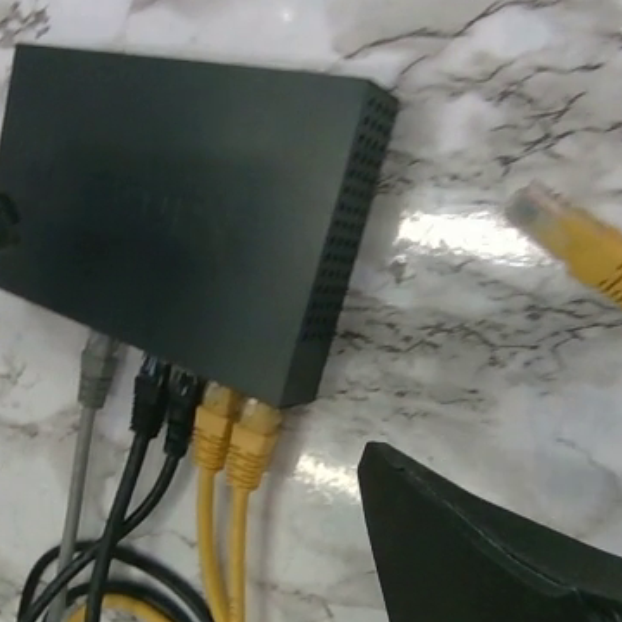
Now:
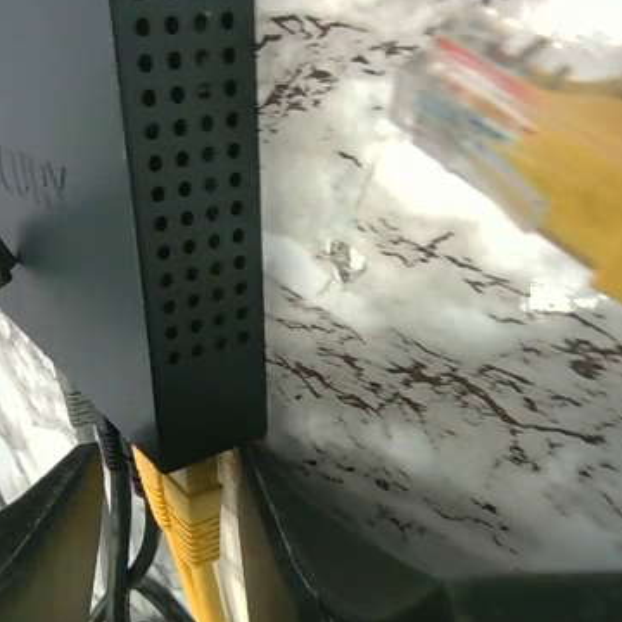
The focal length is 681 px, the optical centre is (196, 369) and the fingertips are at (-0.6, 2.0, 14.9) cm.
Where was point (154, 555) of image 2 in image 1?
[152, 510]
